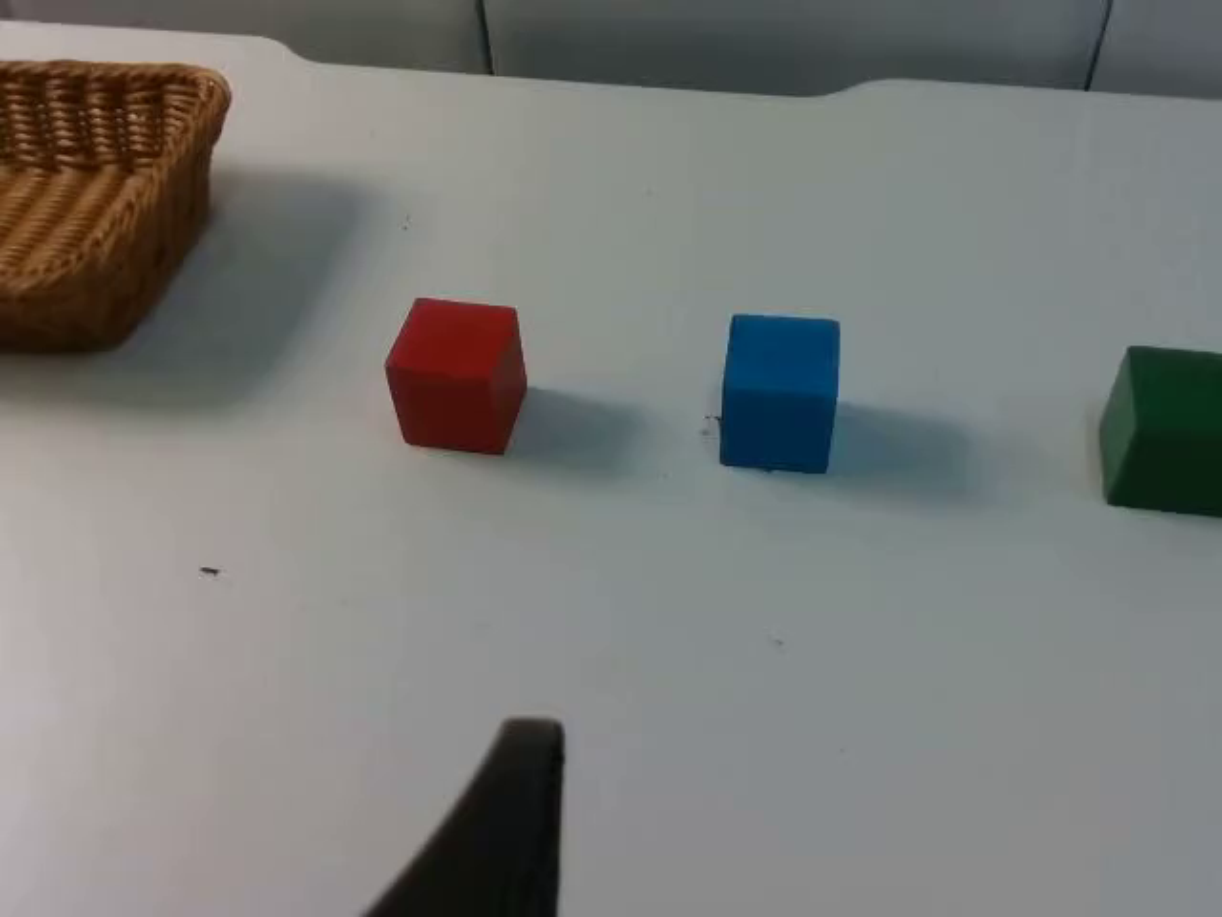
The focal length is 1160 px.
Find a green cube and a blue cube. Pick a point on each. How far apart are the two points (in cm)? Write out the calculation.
Green cube: pixel (1159, 428), depth ≈ 47.2 cm
Blue cube: pixel (781, 392), depth ≈ 49.5 cm
Offset across the image ≈ 14.9 cm
Depth offset = 49.5 - 47.2 = 2.3 cm
Straight-line distance = sqrt(offset across the image^2 + depth offset^2) = sqrt(14.9^2 + 2.3^2) = 15.1 cm
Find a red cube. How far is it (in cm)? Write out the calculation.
Position in the image: (457, 373)
Edges: (448, 450), (464, 302)
Apparent span = sqrt((464 - 448)^2 + (450 - 302)^2) = 149 px
Real span ≈ 6.9 cm
Depth = focal length * real span / apparent span = 1160 * 6.9 / 149 = 53.7 cm
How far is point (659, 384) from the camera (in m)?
0.57
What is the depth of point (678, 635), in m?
0.47
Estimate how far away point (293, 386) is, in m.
0.59
